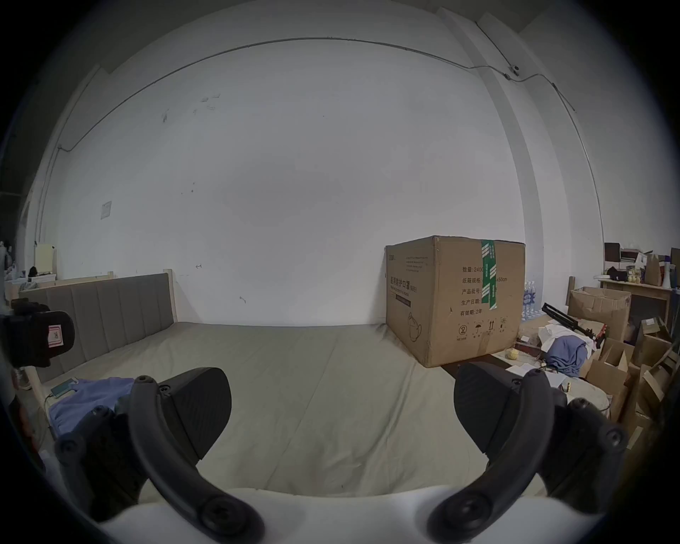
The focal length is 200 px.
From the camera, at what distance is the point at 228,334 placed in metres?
1.010

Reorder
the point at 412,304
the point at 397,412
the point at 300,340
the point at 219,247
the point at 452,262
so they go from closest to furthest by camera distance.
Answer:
the point at 397,412 < the point at 452,262 < the point at 412,304 < the point at 300,340 < the point at 219,247

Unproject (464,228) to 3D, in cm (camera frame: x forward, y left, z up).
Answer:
(129.1, -92.4, 32.8)

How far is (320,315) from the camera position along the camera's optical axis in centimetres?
125.4

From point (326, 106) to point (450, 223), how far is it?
4.133 ft

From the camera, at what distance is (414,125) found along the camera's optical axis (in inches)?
48.10

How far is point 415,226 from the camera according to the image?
1269mm

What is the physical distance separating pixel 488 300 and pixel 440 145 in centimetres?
125.9

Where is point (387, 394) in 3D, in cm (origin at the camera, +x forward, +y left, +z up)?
(53.2, -14.4, -36.9)

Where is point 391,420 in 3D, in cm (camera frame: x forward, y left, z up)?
(41.5, -13.3, -37.6)

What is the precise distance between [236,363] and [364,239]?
98.4 centimetres

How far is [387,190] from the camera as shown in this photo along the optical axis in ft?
4.080

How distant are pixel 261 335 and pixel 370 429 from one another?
81.9 centimetres

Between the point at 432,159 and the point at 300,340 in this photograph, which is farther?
the point at 432,159

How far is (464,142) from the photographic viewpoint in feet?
4.099

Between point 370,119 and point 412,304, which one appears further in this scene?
point 370,119

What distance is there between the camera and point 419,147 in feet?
4.057

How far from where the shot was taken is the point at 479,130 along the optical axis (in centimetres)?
124.6

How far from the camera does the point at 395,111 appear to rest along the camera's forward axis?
120.6 cm

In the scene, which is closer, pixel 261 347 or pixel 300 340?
pixel 261 347

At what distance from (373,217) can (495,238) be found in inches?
41.82

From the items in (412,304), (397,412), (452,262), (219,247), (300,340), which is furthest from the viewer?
(219,247)

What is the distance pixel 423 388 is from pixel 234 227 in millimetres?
1327
